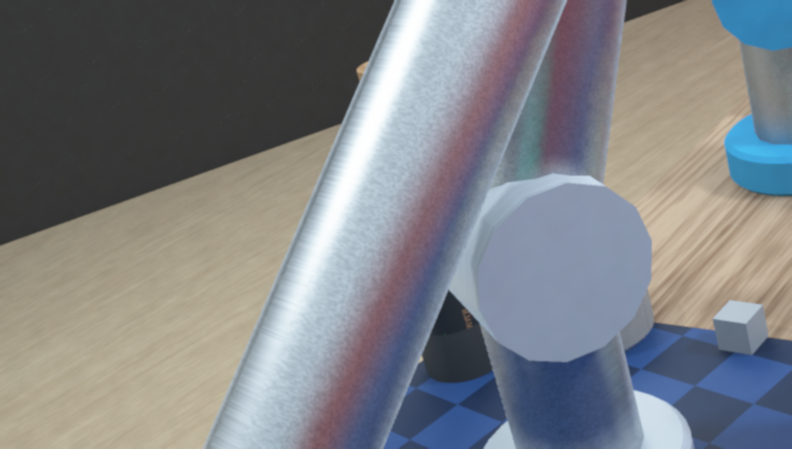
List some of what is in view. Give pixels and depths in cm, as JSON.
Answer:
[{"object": "cube", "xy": [741, 326], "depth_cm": 81.5}]

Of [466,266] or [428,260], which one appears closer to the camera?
[428,260]

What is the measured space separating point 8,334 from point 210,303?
0.653 m

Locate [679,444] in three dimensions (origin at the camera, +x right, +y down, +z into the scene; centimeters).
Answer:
(15.7, 12.2, 70.0)

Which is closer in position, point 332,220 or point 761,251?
point 332,220

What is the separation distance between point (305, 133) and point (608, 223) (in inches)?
155.00

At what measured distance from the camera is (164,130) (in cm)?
439.0

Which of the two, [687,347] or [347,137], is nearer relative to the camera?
[347,137]

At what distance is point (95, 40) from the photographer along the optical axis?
4230mm

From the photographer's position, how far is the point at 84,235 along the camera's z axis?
423.6 centimetres

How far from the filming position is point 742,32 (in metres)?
0.959

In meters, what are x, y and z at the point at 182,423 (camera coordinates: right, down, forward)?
(-0.492, 0.458, 2.904)

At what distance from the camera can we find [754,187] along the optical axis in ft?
3.345

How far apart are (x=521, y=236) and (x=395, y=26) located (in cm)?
12.2

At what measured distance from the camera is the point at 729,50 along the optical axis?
4110 millimetres

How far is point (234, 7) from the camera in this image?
4.310m

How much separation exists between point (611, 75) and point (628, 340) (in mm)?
284

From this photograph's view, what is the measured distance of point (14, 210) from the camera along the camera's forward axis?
14.269ft
